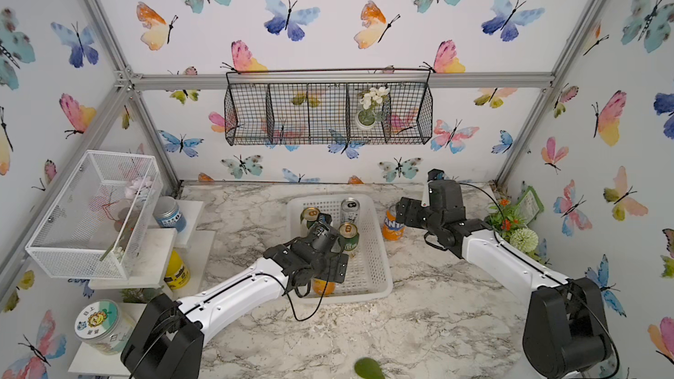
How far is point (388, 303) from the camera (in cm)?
94.4
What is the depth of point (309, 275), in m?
0.639
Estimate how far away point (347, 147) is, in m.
1.154
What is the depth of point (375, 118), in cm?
97.6
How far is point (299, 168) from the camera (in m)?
1.204
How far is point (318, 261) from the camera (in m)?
0.706
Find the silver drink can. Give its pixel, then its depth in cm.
(350, 206), 97.5 cm
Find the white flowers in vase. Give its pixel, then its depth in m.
(372, 100), 0.905 m
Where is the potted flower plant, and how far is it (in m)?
(501, 218), 0.926 m
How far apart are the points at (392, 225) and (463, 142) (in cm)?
39.2
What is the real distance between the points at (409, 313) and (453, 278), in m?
0.185
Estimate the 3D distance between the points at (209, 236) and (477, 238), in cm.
78.6
